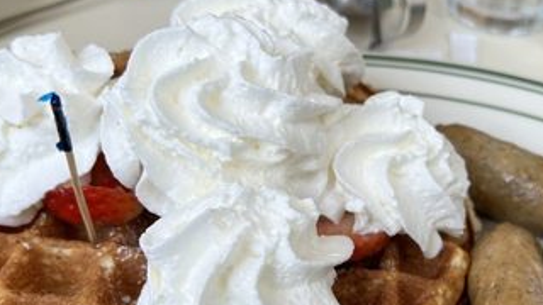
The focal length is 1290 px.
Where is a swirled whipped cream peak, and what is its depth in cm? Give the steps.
Pixel: (216, 114)
Edges: (102, 122), (341, 104)
Size in the image = √((341 - 102)² + (122 - 104)²) = 240 px
True size ≈ 8.1 cm
Depth = focal length · true size / size in the image = 1290 · 8.1 / 240 = 43.5 cm
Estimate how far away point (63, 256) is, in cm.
44.7
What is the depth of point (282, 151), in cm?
43.2
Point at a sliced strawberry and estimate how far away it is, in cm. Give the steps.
Pixel: (97, 205)
Edges: (44, 202), (141, 207)
Size in the image = √((141 - 44)² + (207 - 202)²) = 97 px
True size ≈ 3.4 cm
Depth = focal length · true size / size in the image = 1290 · 3.4 / 97 = 45.2 cm
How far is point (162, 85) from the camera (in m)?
0.432
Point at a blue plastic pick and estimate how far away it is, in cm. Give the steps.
Pixel: (70, 160)
Edges: (50, 92), (94, 243)
Size in the image = √((94 - 50)² + (243 - 92)²) = 157 px
True size ≈ 5.1 cm
Depth = focal length · true size / size in the image = 1290 · 5.1 / 157 = 41.9 cm
